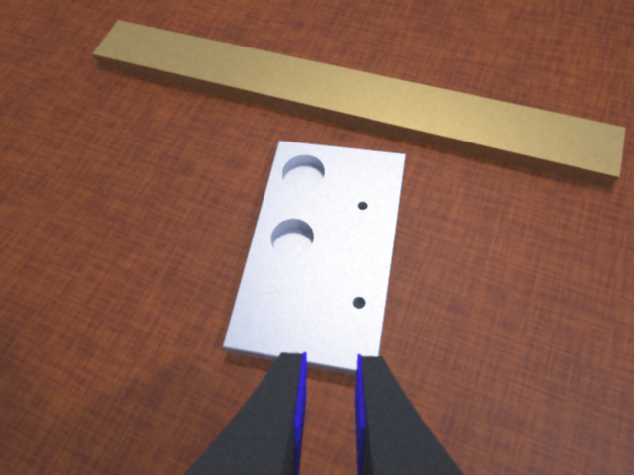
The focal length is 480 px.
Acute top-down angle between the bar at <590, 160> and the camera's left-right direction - 20 deg
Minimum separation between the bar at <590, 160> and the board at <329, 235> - 0.6 inches
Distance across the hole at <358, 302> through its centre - 0.2 inches
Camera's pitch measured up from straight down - 27 deg
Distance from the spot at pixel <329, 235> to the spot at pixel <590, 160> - 4.5 inches
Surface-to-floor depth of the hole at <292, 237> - 0.3 inches
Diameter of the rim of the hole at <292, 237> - 0.7 inches
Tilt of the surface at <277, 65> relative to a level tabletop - 0 deg
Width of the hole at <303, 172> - 0.7 inches
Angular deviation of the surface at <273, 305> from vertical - 90 deg
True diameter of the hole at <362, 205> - 0.2 inches
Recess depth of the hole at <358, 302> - 0.3 inches
